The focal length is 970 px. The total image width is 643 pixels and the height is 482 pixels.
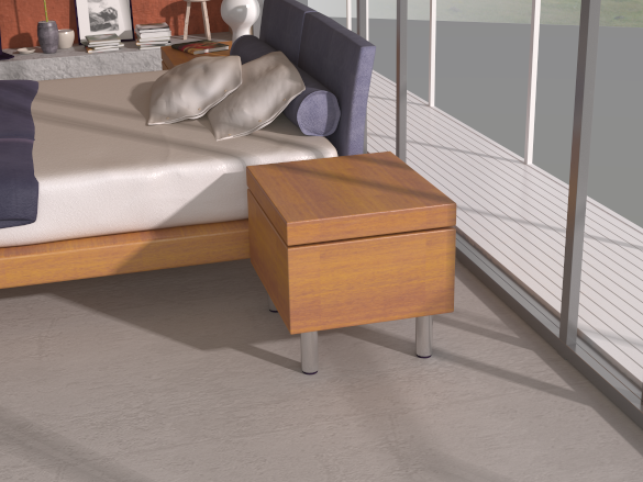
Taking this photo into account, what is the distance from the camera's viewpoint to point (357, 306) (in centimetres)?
319

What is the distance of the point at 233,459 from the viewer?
283cm

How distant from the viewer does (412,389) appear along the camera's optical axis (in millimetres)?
3186

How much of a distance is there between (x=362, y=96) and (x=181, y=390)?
1363 mm

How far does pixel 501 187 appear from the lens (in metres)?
4.81

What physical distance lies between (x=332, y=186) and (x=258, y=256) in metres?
0.41

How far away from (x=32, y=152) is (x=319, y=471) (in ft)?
6.01

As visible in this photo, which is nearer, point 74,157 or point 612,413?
point 612,413

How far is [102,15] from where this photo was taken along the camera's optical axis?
775cm

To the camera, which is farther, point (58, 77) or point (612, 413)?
point (58, 77)

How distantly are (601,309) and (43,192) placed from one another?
205 centimetres

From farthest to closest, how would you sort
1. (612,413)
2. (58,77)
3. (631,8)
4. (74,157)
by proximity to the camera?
(631,8), (58,77), (74,157), (612,413)

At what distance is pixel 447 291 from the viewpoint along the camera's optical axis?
326 cm

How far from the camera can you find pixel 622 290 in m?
3.68

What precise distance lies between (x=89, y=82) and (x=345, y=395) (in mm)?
2598

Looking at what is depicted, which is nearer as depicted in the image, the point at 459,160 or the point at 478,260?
the point at 478,260

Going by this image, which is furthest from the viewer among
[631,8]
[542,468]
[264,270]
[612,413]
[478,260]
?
[631,8]

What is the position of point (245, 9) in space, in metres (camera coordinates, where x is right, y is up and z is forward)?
(-0.42, 1.30, 5.40)

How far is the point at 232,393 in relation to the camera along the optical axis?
3.17 meters

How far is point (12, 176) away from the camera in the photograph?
3.48 meters

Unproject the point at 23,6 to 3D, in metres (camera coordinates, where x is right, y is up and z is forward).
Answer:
(-2.39, 1.89, 7.62)

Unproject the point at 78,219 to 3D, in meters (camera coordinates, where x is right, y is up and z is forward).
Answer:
(-0.90, 0.08, 3.57)

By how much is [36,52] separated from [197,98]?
12.5 ft
